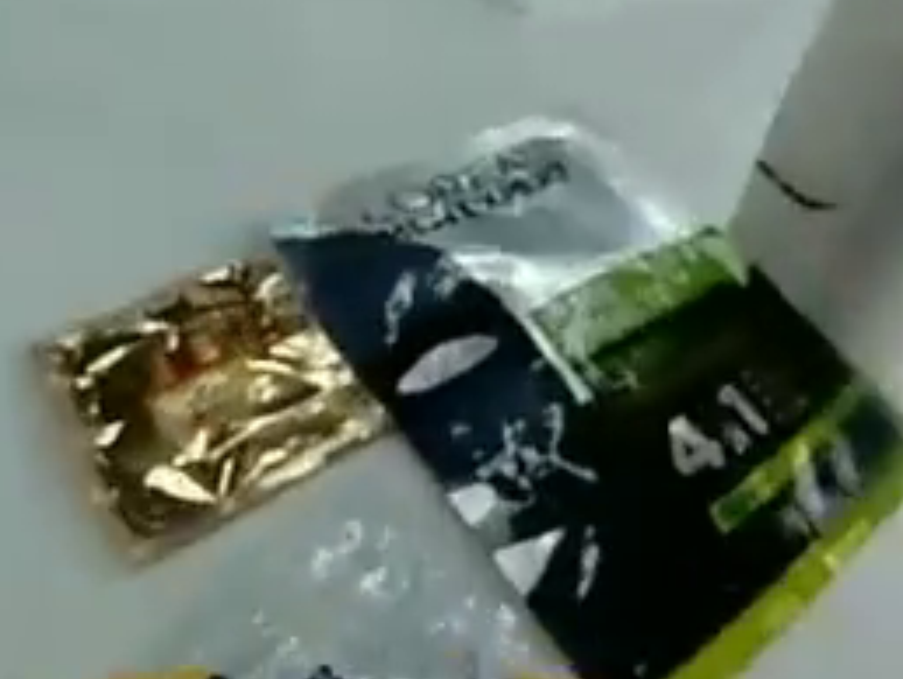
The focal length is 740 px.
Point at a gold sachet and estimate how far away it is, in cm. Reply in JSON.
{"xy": [211, 397], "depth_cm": 16.1}
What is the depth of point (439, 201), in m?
0.206
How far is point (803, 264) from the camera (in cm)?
17.6
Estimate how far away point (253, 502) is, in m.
0.148
